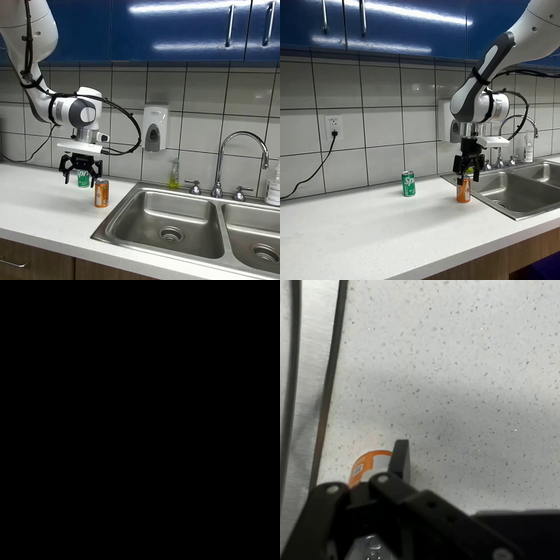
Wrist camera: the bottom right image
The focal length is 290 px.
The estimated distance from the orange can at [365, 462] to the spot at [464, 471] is 10.3 cm.
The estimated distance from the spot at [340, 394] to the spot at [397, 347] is 6.5 cm.
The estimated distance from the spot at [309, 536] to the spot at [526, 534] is 6.6 cm.
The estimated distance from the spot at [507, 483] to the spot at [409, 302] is 20.7 cm.
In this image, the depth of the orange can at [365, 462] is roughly 26.1 cm.
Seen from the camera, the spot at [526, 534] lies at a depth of 8.7 cm.
